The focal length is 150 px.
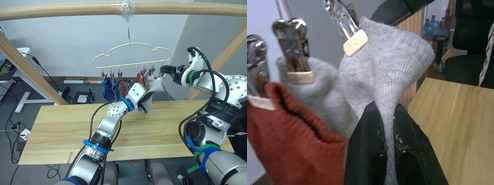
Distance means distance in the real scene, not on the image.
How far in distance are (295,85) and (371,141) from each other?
0.284 feet

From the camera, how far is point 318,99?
12.5 cm

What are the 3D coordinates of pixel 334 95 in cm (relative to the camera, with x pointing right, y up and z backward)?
(-3.1, -0.4, -13.4)

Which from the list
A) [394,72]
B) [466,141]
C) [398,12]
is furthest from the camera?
[466,141]

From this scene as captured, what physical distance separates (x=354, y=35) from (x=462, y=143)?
0.284 meters

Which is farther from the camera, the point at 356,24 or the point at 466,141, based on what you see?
the point at 466,141

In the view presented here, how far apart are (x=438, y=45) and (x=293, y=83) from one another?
2.993ft

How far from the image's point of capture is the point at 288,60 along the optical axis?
0.117 meters

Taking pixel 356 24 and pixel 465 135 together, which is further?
pixel 465 135

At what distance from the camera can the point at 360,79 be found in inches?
3.80

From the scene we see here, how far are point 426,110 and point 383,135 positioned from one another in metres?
0.321

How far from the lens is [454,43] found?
1026mm

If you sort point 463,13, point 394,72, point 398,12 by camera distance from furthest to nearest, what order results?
point 463,13
point 398,12
point 394,72

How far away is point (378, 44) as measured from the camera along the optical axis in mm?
97

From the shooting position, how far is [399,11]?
120 mm

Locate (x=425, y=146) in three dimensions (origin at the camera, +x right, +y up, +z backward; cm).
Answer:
(2.3, -2.3, -6.2)

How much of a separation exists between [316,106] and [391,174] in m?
0.081

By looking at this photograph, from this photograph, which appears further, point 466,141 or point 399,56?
point 466,141

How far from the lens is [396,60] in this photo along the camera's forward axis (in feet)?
0.276

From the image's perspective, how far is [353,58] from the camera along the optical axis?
0.365 ft

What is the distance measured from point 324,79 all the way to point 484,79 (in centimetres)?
93.4

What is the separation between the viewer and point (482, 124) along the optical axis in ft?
1.001

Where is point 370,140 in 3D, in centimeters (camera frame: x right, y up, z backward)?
(0.1, -2.0, -6.2)
